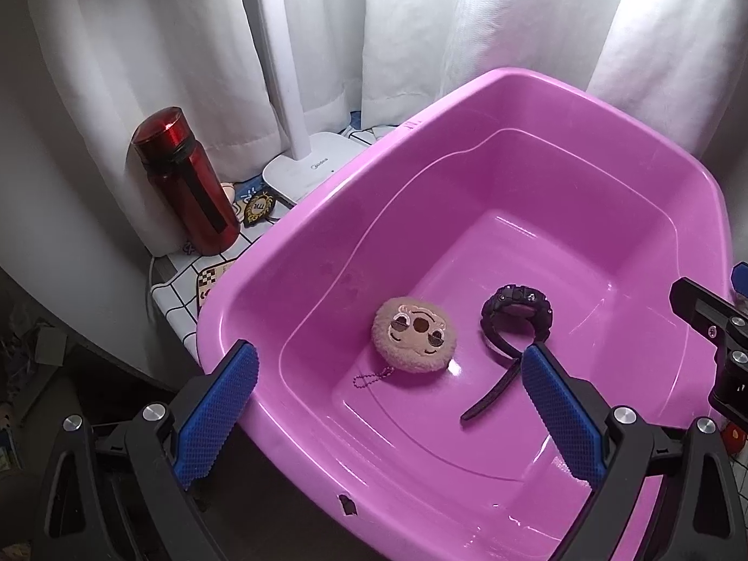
**Would the black wristwatch mostly fit inside a crop of the image's left half?**
No.

**If the red bottle at (187, 183) tows the black wristwatch behind it, which way is the pair heading in the image, left or right?**
Left.

**If a robot mixed up left and right and fetched what it thought was the left one of the round beige plush charm and the red bottle at (187, 183) in this image, which would it bring, the round beige plush charm or the red bottle at (187, 183)?**
The round beige plush charm.

